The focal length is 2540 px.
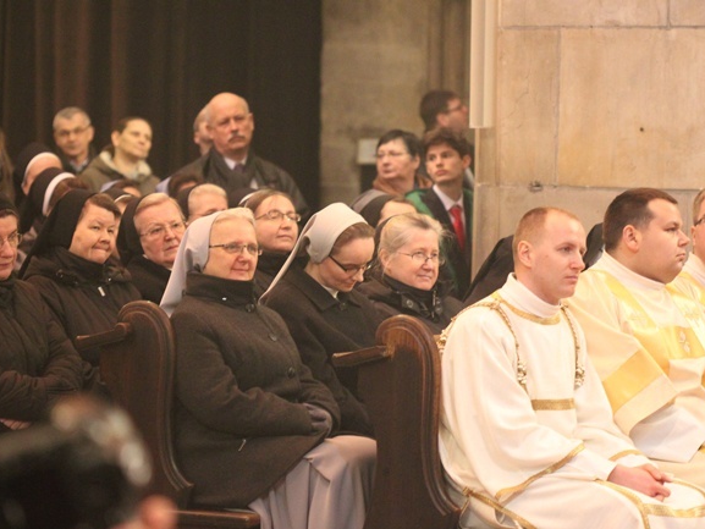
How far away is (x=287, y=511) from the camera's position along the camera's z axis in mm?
9697

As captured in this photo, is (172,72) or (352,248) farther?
(172,72)

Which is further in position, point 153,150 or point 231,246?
point 153,150

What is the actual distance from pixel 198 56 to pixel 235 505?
534 inches

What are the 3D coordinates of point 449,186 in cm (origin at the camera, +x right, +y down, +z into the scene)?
(64, -51, 1670)

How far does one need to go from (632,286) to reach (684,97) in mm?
3477

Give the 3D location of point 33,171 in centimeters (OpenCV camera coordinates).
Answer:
(-207, -60, 1651)

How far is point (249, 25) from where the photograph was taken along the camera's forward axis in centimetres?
2298

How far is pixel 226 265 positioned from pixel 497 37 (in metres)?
5.06

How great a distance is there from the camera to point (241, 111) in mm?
17380

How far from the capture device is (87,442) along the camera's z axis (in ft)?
8.76

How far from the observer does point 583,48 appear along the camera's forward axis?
47.9 feet

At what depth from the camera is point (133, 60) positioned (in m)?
22.6

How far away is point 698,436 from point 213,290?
2141 mm

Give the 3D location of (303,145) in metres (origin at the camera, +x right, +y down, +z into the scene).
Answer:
(-0.45, -1.08, 23.19)

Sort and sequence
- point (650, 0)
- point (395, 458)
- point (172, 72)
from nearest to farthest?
point (395, 458)
point (650, 0)
point (172, 72)

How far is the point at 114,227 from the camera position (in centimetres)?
1223

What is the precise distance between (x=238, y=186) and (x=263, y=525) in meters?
7.93

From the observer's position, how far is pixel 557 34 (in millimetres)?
14618

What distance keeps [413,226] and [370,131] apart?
11627mm

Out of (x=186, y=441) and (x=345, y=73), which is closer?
(x=186, y=441)

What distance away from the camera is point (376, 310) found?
11570 millimetres

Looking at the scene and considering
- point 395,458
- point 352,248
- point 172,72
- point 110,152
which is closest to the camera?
point 395,458
